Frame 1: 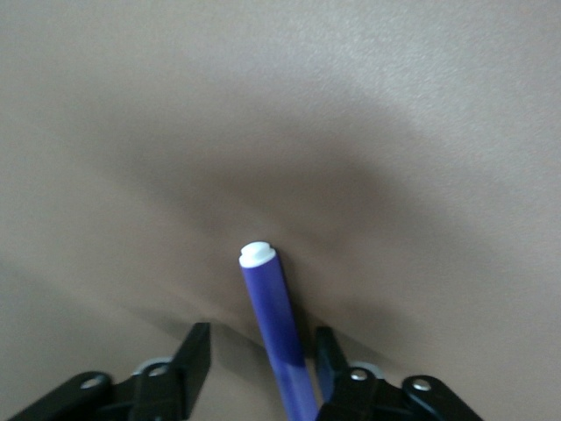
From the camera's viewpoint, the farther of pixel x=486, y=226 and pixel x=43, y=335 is pixel x=43, y=335.
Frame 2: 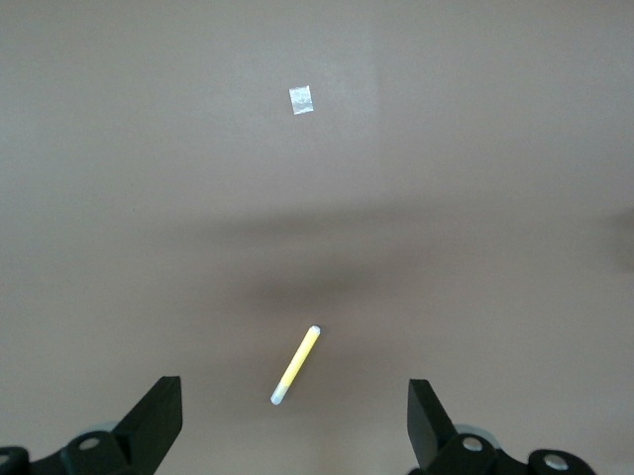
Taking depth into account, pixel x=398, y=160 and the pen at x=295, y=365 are 30.9cm apart.
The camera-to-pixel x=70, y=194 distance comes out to 48.1cm.
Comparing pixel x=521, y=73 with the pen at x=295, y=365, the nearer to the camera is pixel x=521, y=73.
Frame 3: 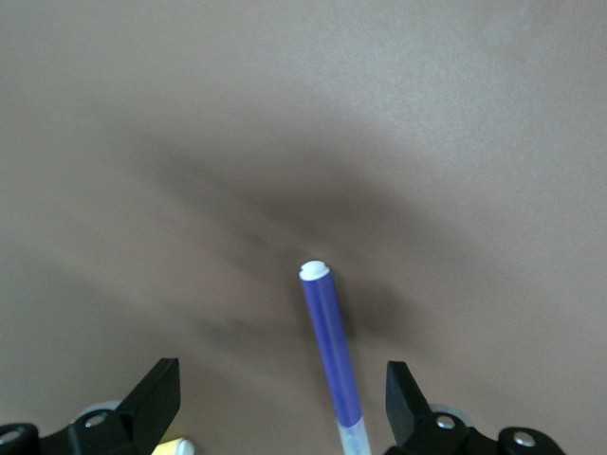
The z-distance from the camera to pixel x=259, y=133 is 17.8cm.
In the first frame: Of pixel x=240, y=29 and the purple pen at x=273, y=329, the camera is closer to pixel x=240, y=29.
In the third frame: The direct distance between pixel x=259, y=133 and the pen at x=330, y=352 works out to 12.1cm.
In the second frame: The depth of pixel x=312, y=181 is 48.4cm.
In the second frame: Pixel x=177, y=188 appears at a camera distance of 48.2cm.
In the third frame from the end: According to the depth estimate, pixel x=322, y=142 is 12.6cm from the camera.
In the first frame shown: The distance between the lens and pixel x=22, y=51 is 13.0cm.
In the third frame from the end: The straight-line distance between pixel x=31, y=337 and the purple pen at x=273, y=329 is 13.1cm.
